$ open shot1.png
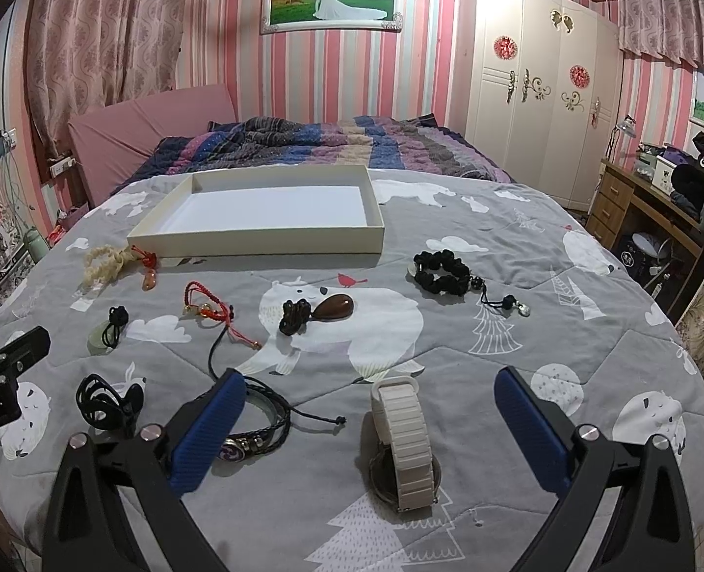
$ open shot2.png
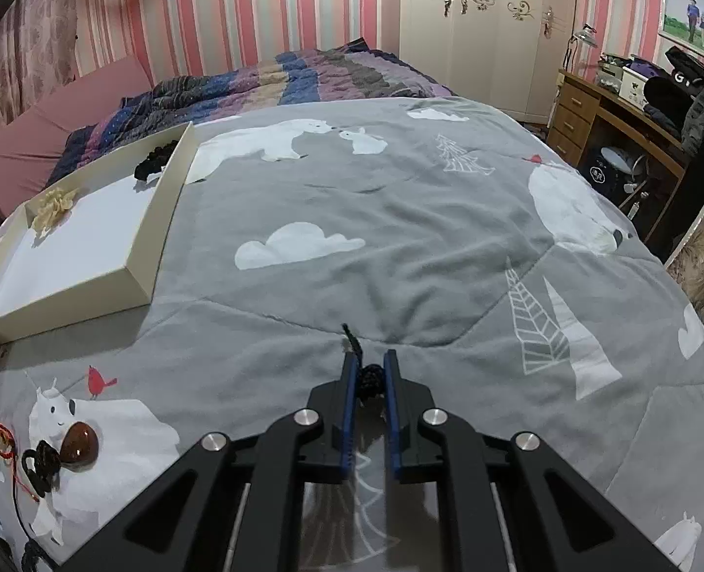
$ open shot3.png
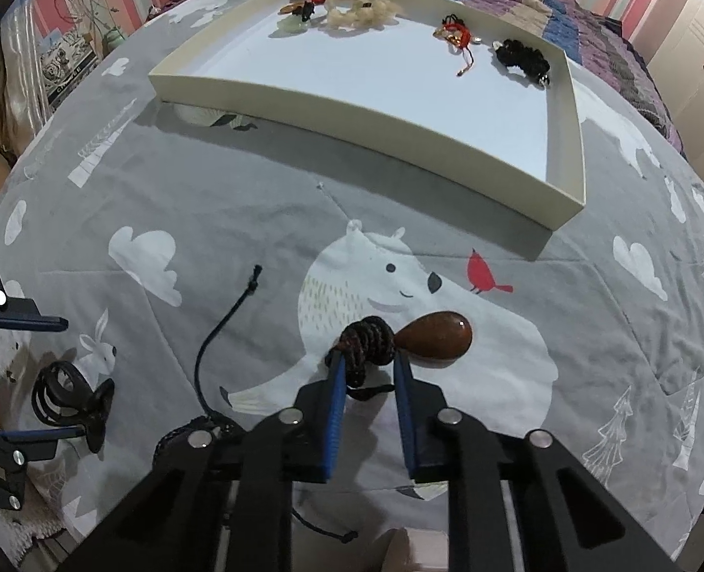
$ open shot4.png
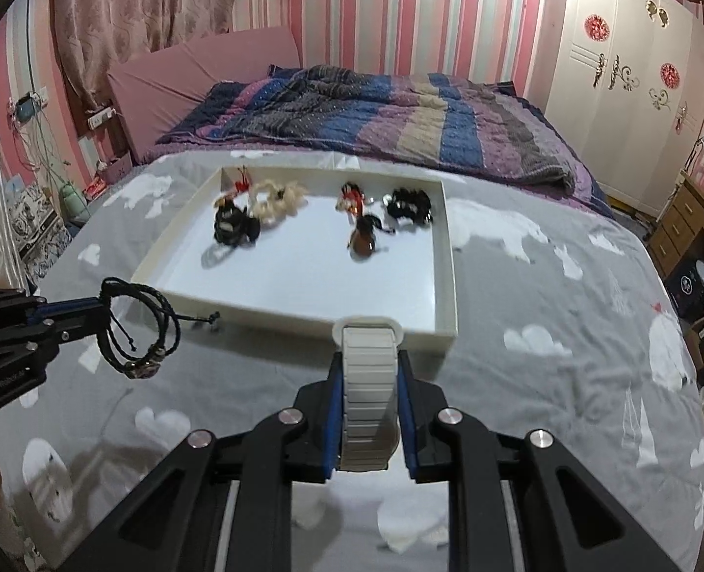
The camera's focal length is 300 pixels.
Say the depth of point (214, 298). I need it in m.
Roughly 0.294 m
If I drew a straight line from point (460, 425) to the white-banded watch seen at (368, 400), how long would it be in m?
Roughly 0.040 m
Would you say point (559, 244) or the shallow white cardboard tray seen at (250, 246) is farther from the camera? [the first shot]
Point (559, 244)
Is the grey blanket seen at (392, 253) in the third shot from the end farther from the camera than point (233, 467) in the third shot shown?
Yes
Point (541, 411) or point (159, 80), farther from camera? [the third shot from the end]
Point (159, 80)
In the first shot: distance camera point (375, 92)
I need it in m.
Roughly 2.503 m
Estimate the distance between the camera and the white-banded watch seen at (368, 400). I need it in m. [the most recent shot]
Roughly 0.101 m
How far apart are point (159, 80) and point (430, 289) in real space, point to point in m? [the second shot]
Roughly 3.238 m
